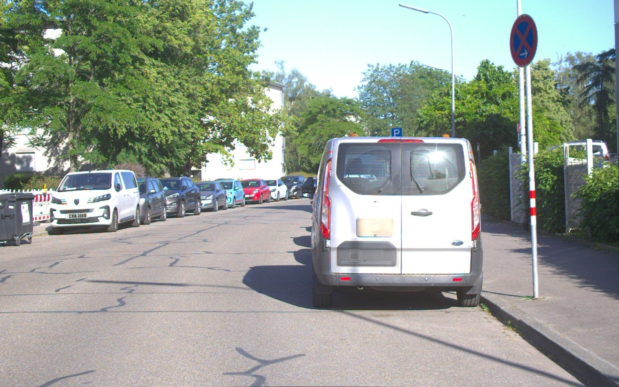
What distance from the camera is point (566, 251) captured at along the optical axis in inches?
751

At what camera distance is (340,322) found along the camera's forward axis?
38.4ft

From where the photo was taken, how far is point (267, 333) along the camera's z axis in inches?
429

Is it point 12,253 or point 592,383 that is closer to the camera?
point 592,383

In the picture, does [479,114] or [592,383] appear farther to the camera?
[479,114]

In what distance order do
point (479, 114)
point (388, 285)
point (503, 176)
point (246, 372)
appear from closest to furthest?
point (246, 372) < point (388, 285) < point (503, 176) < point (479, 114)

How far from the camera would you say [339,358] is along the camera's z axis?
9.53 meters

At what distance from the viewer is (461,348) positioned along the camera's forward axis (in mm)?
9877

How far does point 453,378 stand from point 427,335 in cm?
222

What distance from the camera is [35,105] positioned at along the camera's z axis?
61.4 metres

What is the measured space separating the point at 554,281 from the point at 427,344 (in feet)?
16.2

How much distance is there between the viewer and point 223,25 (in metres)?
74.0

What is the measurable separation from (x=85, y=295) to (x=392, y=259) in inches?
174

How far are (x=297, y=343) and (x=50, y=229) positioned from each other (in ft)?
78.4

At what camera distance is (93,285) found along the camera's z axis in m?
15.6

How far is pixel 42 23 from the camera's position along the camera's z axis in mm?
58558

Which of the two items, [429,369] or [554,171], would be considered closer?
[429,369]

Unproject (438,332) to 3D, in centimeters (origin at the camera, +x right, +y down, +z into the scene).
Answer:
(129, 140, 1084)

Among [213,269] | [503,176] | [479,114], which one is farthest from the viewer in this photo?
[479,114]

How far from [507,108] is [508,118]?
1.35m

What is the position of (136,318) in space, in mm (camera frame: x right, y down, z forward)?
(-1874, 1395, 12081)

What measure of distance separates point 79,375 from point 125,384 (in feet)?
1.88

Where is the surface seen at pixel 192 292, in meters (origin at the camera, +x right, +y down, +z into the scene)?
(-1.54, 1.36, 14.79)
